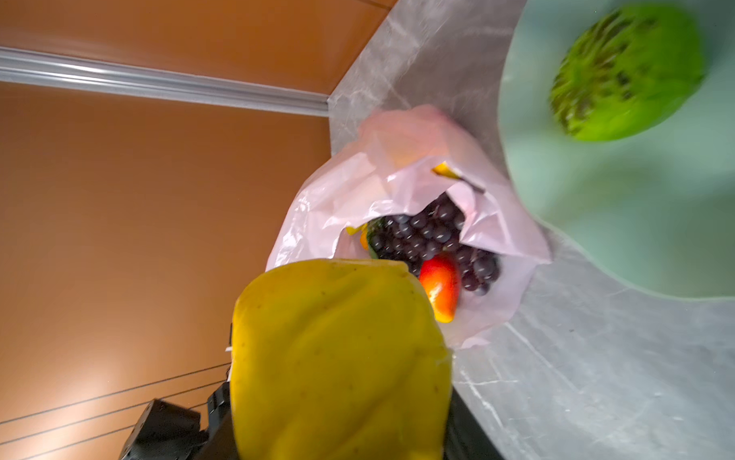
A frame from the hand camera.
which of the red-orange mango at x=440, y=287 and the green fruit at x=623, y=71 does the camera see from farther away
red-orange mango
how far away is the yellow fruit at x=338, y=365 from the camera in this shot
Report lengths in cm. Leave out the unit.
6.5
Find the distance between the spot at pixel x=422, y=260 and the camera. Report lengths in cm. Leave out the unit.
34.2
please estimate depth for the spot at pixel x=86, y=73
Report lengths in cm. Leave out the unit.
52.9
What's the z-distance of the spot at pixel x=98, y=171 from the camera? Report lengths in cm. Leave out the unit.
55.3
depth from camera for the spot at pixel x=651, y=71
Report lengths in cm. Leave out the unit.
14.3
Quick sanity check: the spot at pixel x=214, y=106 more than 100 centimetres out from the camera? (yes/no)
no
